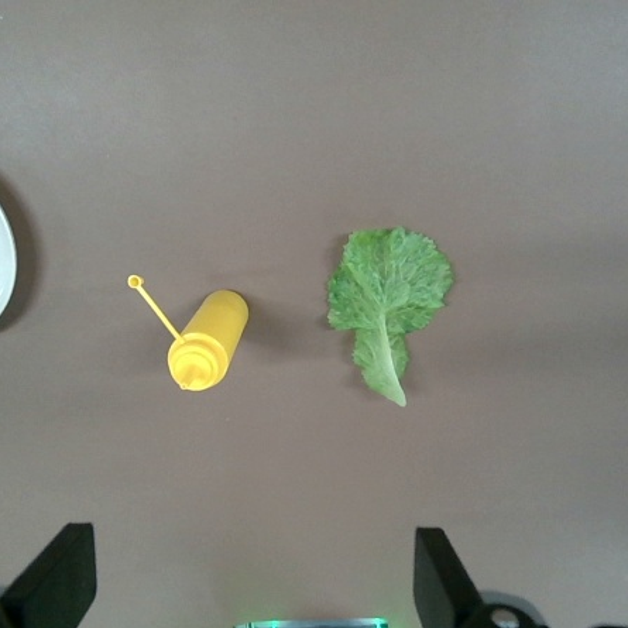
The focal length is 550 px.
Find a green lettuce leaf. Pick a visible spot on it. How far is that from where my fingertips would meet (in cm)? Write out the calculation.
Where the fingertips would meet: pixel (259, 539), depth ≈ 16.4 cm
Green lettuce leaf: pixel (387, 288), depth ≈ 51.9 cm
Forward = object depth - fingertip depth = 51.9 - 16.4 = 35.5 cm
Right of the fingertips ≈ 9.8 cm
Down from the fingertips ≈ -11.0 cm
Total distance = √(forward² + right² + down²) = √(35.5² + 9.8² + (-11.0)²) = 38.4 cm
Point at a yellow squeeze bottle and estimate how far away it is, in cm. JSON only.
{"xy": [202, 352], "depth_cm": 41.3}
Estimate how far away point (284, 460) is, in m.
0.614
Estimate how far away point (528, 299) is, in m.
0.539
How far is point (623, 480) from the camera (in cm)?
60.1
